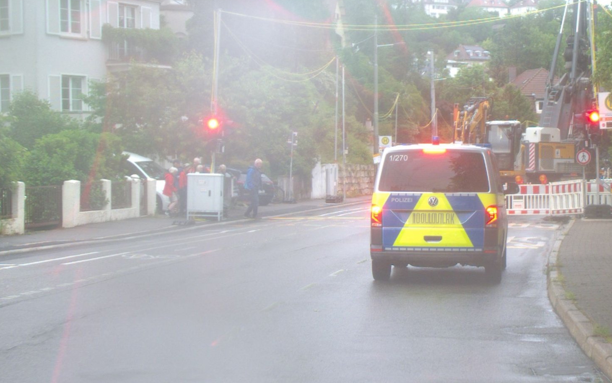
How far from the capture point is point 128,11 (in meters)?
57.7

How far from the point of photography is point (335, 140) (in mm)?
73647

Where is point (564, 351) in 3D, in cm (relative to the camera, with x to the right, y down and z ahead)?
(228, 140, 1265)

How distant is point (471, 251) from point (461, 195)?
0.77 metres

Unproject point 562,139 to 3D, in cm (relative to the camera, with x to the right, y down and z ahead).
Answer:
(1245, -251, 6960)

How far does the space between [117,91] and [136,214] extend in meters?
9.86

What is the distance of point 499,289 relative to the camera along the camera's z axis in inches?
764

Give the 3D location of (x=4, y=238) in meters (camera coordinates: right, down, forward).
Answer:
(-6.16, 0.95, 29.42)

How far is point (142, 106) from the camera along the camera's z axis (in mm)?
47426

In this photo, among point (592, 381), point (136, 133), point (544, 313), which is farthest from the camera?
point (136, 133)

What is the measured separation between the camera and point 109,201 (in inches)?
1484

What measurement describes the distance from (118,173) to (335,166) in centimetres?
2814

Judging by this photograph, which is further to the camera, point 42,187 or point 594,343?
point 42,187

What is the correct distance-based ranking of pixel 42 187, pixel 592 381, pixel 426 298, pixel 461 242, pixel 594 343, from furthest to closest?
pixel 42 187, pixel 461 242, pixel 426 298, pixel 594 343, pixel 592 381

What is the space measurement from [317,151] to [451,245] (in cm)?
4273

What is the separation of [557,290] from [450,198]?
6.21 feet

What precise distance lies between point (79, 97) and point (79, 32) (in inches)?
96.3

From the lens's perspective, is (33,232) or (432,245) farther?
(33,232)

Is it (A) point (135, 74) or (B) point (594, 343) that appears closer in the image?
(B) point (594, 343)

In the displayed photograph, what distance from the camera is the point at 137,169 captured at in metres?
40.6

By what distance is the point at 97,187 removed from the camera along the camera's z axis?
37270mm

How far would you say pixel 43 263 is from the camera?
2273 cm

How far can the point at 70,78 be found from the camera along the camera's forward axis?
54280 mm
